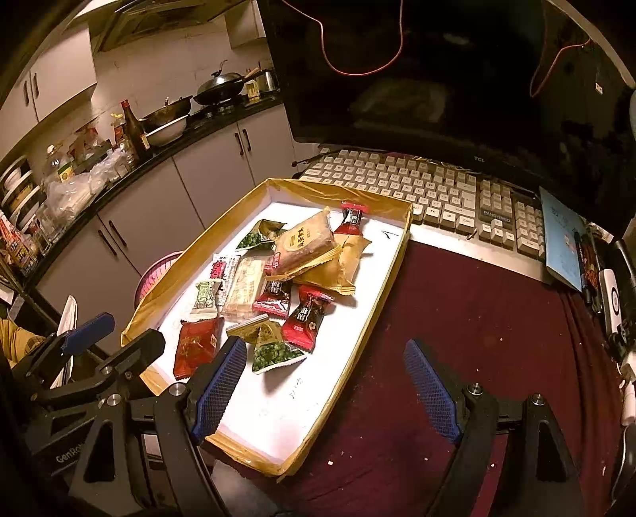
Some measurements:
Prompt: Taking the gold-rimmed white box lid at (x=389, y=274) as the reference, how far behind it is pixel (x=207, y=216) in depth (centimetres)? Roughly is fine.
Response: My estimate is 83 cm.

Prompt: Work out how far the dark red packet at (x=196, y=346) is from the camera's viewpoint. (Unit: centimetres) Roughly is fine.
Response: Estimated at 19 cm.

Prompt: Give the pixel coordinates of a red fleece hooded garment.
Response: I can't tell, because I don't see any red fleece hooded garment.

